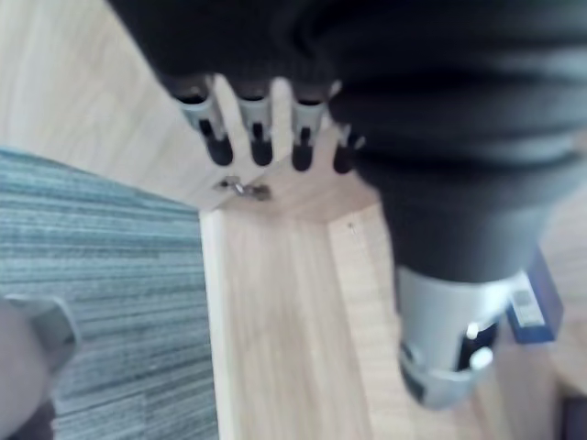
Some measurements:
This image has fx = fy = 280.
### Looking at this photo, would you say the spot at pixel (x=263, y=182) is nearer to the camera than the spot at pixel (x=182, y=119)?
no

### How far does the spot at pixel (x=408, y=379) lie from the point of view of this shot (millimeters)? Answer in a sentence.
The camera depth at the spot at pixel (x=408, y=379) is 78 mm.

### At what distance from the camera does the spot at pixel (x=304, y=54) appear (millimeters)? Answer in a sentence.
Along the camera's viewing axis, the spot at pixel (x=304, y=54) is 61 mm out.

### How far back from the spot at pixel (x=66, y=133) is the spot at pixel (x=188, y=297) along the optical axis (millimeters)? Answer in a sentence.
From the viewpoint, the spot at pixel (x=188, y=297) is farther than the spot at pixel (x=66, y=133) by approximately 181 mm.

